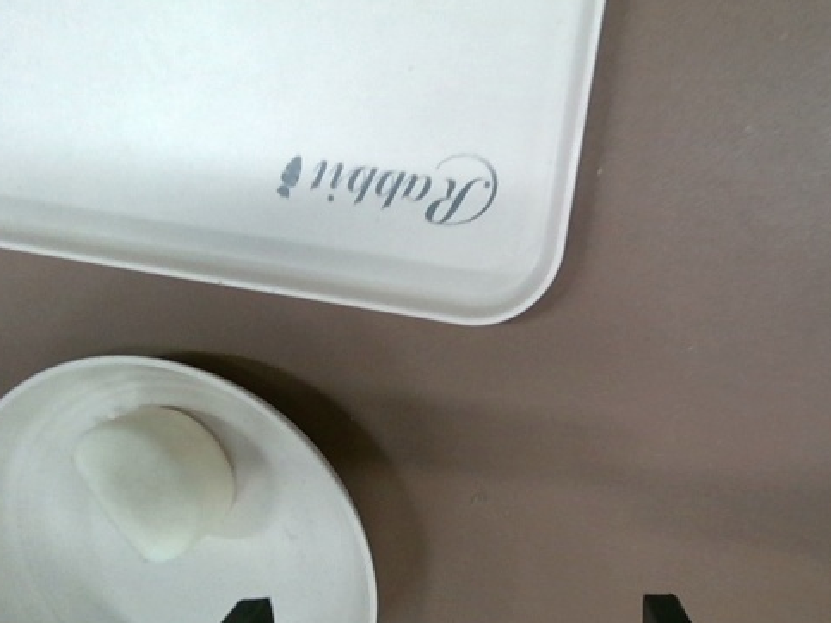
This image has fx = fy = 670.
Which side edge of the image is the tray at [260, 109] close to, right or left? left
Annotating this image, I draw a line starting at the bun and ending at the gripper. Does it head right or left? right
